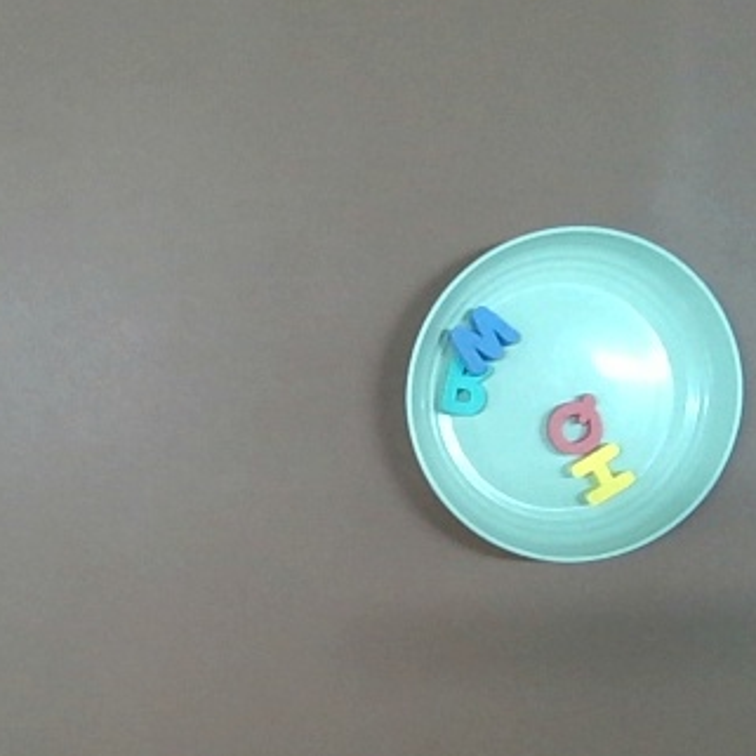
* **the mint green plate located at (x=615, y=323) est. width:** 0.20 m.
